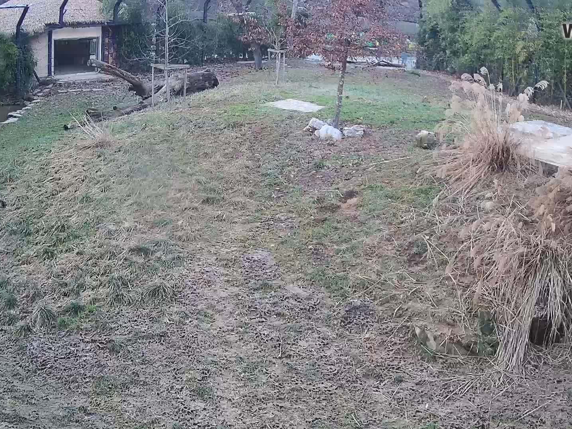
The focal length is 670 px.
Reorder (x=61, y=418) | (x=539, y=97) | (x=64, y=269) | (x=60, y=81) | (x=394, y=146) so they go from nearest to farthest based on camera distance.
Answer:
(x=61, y=418), (x=64, y=269), (x=394, y=146), (x=539, y=97), (x=60, y=81)

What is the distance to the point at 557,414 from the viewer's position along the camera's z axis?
3.59 metres

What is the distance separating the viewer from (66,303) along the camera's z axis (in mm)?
4834

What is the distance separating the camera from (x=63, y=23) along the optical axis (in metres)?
15.8

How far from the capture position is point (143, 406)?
3.73 meters

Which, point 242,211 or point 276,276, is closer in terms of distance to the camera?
point 276,276

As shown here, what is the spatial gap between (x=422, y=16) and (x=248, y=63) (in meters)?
4.65

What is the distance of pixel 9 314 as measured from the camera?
4.81m

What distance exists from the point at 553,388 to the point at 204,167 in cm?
406

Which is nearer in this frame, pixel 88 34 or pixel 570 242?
pixel 570 242

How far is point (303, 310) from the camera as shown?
454cm

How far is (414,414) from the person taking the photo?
363 centimetres

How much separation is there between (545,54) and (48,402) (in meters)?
9.92

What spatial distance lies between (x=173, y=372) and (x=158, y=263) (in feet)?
4.26

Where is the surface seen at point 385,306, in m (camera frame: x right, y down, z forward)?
(0.67, 0.62, 4.50)

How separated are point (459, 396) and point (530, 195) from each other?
191cm

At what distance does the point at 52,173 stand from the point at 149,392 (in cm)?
401

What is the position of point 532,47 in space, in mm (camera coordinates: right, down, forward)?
(4169, -2814, 11331)

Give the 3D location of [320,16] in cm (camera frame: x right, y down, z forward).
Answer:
(39, -225, 763)

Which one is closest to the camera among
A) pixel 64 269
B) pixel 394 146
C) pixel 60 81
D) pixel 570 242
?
pixel 570 242

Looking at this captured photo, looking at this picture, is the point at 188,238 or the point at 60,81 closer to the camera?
the point at 188,238

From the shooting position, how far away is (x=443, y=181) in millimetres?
5702

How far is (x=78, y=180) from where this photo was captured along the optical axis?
22.4ft
